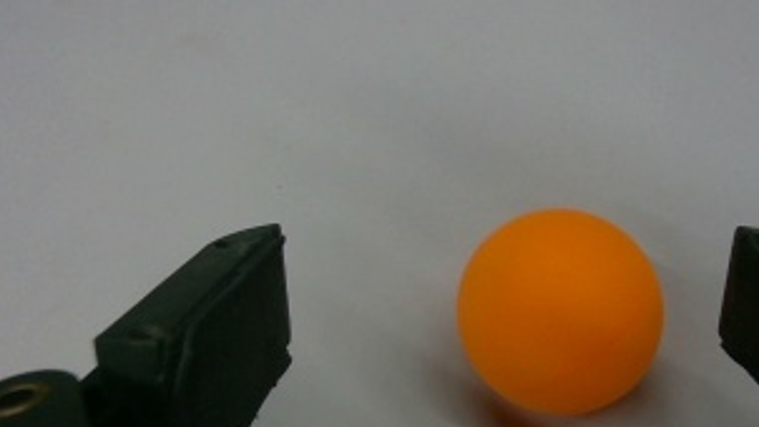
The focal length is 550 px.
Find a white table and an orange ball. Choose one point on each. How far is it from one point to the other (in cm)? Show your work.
White table: pixel (305, 43), depth: about 17.2 cm
Orange ball: pixel (561, 310), depth: about 9.1 cm
Offset across the image: about 9.6 cm
Depth offset = 17.2 - 9.1 = 8.1 cm
Straight-line distance = sqrt(offset across the image^2 + depth offset^2) = sqrt(9.6^2 + 8.1^2) = 12.6 cm
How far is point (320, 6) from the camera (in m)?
0.179
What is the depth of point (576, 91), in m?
0.157
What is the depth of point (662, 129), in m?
0.149
